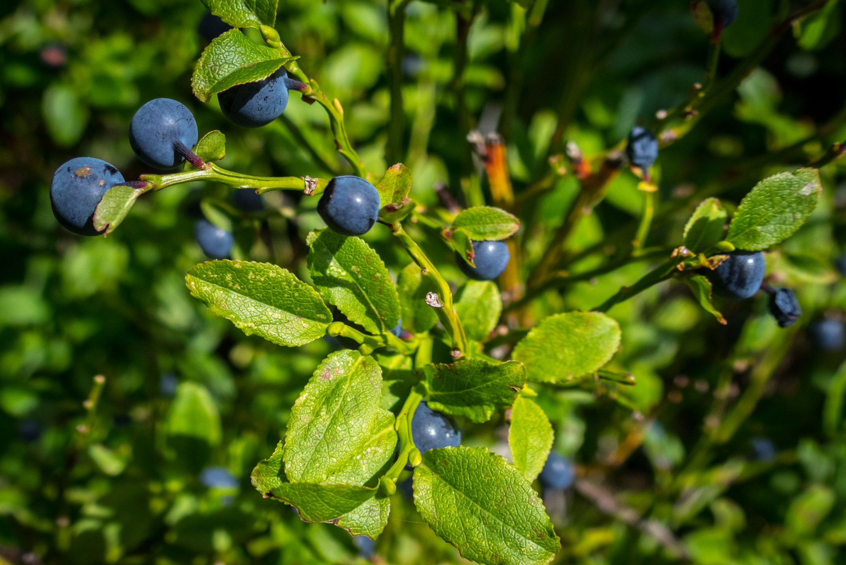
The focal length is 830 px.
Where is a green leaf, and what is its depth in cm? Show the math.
Pixel: (261, 300)
Endpoints: (189, 271), (327, 325)
Apparent span = √((327 - 189)² + (325 - 271)²) = 148 px
Actual span ≈ 1.6 cm
Depth = focal length · actual span / apparent span = 830 · 1.6 / 148 = 9.0 cm
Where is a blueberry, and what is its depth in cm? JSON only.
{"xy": [81, 191], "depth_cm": 8.7}
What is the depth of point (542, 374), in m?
0.104
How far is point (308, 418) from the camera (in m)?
0.089
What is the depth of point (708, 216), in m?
0.102
